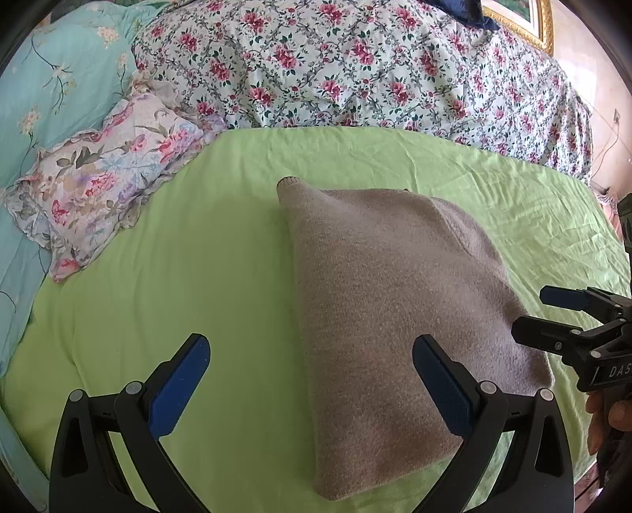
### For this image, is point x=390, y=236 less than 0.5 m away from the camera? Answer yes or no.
Yes

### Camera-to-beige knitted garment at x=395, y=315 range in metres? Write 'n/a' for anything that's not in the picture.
0.163 m

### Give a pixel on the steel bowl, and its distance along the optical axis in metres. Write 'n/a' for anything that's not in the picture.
n/a

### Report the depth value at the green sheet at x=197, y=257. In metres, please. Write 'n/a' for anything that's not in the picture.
0.276 m

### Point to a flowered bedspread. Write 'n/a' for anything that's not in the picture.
x=355, y=66

